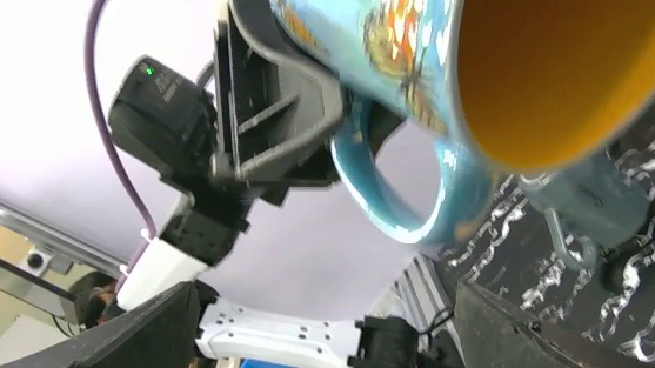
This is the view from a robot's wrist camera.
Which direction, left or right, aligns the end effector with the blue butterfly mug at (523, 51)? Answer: Right
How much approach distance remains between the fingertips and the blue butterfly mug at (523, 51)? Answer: ~1.8 inches
